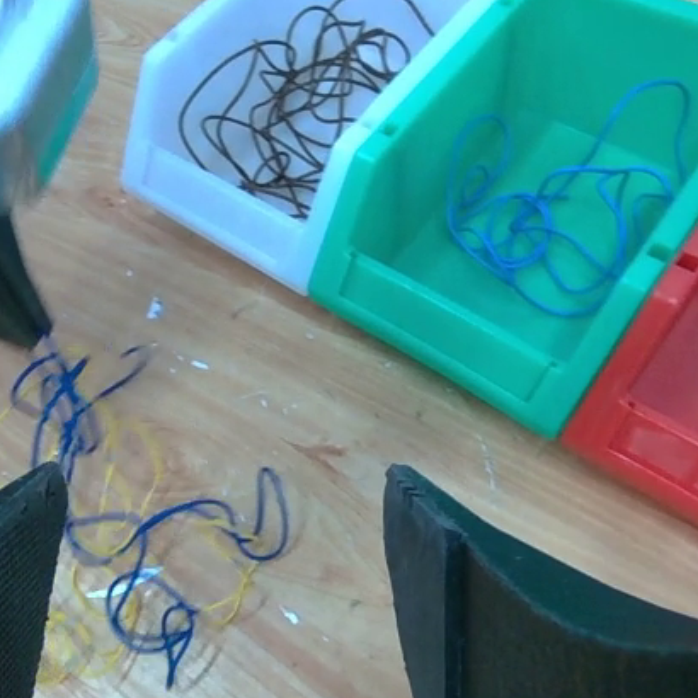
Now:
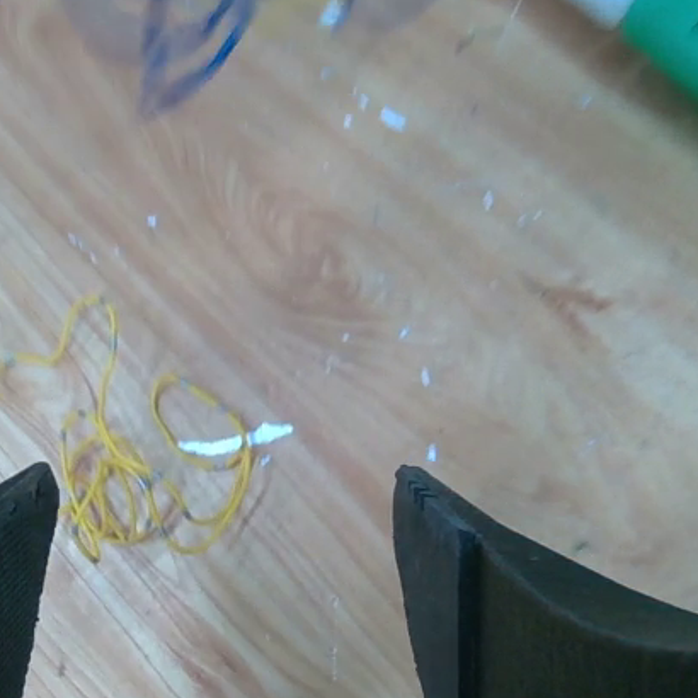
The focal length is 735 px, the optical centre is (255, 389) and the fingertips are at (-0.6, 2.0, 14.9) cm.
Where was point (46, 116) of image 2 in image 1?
out of view
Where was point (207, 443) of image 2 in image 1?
[107, 589]
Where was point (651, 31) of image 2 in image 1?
[323, 296]
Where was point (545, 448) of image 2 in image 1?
[323, 546]
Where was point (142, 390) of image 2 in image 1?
[66, 568]
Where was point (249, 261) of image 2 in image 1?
[122, 467]
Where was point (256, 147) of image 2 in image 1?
[119, 396]
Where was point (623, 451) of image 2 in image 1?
[370, 538]
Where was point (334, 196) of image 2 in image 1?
[170, 416]
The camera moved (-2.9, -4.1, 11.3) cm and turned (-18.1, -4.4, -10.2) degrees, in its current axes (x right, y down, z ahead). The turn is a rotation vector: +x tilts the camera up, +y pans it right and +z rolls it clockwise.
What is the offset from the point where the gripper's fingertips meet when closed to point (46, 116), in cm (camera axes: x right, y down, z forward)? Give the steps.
Same point in image 1: out of view, so can't triangulate
Depth by eye ≈ 24.0 cm
Right of the camera = (x - centre x) * depth / focal length = (46 - 255) * 24.0 / 735 = -6.8 cm
Down from the camera = (y - centre y) * depth / focal length = (116 - 389) * 24.0 / 735 = -8.9 cm
Offset = (right, down, depth) - fingertips = (-6.8, -8.9, 24.0) - (-0.6, 2.0, 14.9) = (-6.2, -10.9, 9.1) cm
Would closing now pinch that exact spot? no
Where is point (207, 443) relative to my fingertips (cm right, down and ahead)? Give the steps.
Same point in image 1: (107, 589)
Lens distortion: small
With the camera's turn undone = (107, 589) rotated by (18.1, 4.4, 10.2) degrees = (157, 329)
Parallax in y = 329 - 443 = -114 px
Pixels from centre = 329 - 389 = -60 px
Depth = (focal length * move down - pixels from centre * move ahead) / parallax = (735 * (-4.1) - (-60) * 11.3) / (-114) = (-3013.5 - (-678)) / (-114) = -2335.5 / (-114) = 20.5 cm
Right of the camera = (x - centre x) * depth / focal length = (207 - 255) * 20.5 / 735 = -1.3 cm
Down from the camera = (y - centre y) * depth / focal length = (443 - 389) * 20.5 / 735 = 1.5 cm
Offset = (right, down, depth) - fingertips = (-1.3, 1.5, 20.5) - (-0.6, 2.0, 14.9) = (-0.7, -0.5, 5.6) cm
Would closing now pinch that exact spot? no
